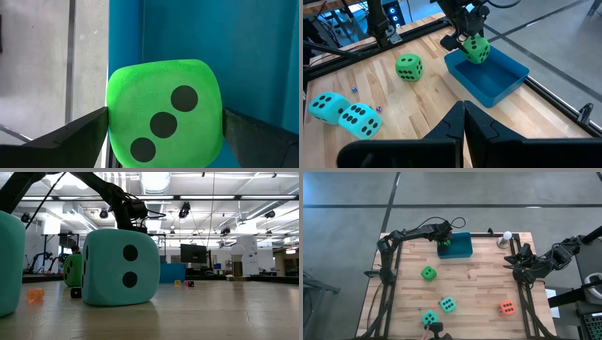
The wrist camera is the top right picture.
Q1. farther from camera: the point at (318,14) or the point at (326,155)?
A) the point at (326,155) B) the point at (318,14)
A1. B) the point at (318,14)

Q2. farther from camera: the point at (505,40) or the point at (387,105)?
A) the point at (505,40) B) the point at (387,105)
A2. A) the point at (505,40)

Q3. farther from camera: the point at (515,8) or the point at (445,12)?
A) the point at (515,8) B) the point at (445,12)
A3. A) the point at (515,8)

